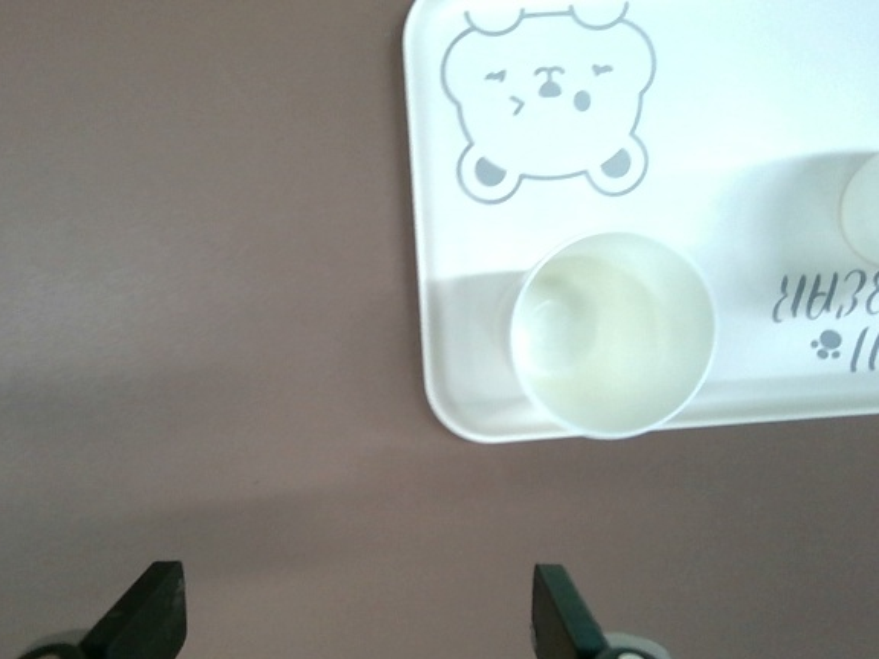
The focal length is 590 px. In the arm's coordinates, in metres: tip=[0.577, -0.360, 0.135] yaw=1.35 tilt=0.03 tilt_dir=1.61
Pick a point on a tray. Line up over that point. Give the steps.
Tray: at (714, 128)
Where the gripper would land: (369, 472)
Offset right in the image ≈ 0.171 m
Offset up in the image ≈ 0.168 m
Image right, in the arm's axes = (cos(yaw), sin(yaw)) = (cos(1.35), sin(1.35)) = (0.219, 0.976)
Image up, in the arm's axes = (-sin(yaw), cos(yaw)) = (-0.976, 0.219)
Move = offset right * image right + offset up * image up = 0.171 * (0.219, 0.976) + 0.168 * (-0.976, 0.219) = (-0.127, 0.204) m
Goal = tip + move = (0.577, -0.360) + (-0.127, 0.204) = (0.450, -0.156) m
Length of the move = sqrt((-0.127)^2 + 0.204^2) = 0.240 m
Lined up before moving (within 0.02 m)? 0.240 >= 0.02, so no
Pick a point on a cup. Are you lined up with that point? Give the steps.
Cup: at (612, 327)
Where the gripper would land: (369, 472)
Offset right in the image ≈ 0.123 m
Offset up in the image ≈ 0.072 m
Image right, in the arm's axes = (cos(yaw), sin(yaw)) = (cos(1.35), sin(1.35)) = (0.219, 0.976)
Image up, in the arm's axes = (-sin(yaw), cos(yaw)) = (-0.976, 0.219)
Move = offset right * image right + offset up * image up = 0.123 * (0.219, 0.976) + 0.072 * (-0.976, 0.219) = (-0.043, 0.136) m
Goal = tip + move = (0.577, -0.360) + (-0.043, 0.136) = (0.534, -0.224) m
Length of the move = sqrt((-0.043)^2 + 0.136^2) = 0.143 m
Lined up (within 0.02 m)? 0.143 >= 0.02, so no
